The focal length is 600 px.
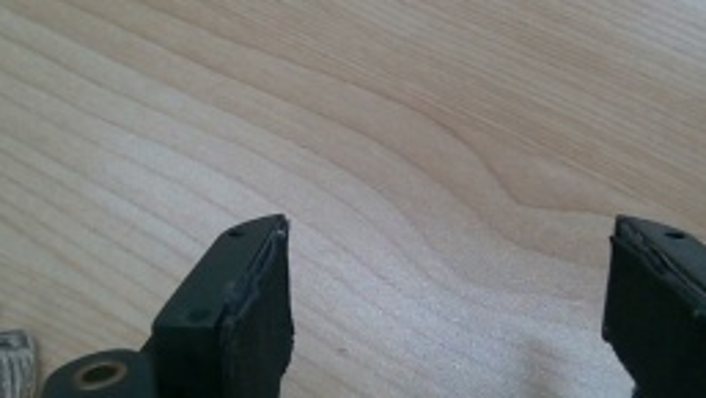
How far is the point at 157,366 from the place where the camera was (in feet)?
0.232

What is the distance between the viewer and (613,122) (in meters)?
0.155

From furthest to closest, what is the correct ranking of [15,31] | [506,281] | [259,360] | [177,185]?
[15,31] > [177,185] > [506,281] > [259,360]

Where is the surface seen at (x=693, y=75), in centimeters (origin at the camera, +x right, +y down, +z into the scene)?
(9.5, -3.4, 16.0)

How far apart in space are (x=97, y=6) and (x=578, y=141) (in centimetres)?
14.9

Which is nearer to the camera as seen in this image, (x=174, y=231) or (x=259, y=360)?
(x=259, y=360)

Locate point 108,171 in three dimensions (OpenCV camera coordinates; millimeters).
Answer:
(-64, -7, 163)

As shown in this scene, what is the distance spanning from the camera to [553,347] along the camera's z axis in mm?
130

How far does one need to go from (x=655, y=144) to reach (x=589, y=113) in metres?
0.019

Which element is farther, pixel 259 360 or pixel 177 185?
pixel 177 185

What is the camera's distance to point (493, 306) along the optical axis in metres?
0.136

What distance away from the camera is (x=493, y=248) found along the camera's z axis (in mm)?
142

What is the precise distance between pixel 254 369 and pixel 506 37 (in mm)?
129

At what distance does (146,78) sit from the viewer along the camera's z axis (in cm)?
17.7

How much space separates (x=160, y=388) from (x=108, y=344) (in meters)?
0.079

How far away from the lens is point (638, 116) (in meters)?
0.155

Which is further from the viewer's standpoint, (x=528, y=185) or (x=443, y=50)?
(x=443, y=50)

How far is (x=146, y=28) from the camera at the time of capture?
18.5 centimetres

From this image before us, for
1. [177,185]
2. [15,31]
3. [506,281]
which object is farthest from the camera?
[15,31]

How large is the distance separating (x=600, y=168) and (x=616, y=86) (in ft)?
0.090

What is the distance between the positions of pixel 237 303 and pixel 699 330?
5.9cm

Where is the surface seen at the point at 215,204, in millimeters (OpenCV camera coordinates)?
(-35, 2, 155)

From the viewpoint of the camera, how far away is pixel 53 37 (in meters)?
0.188
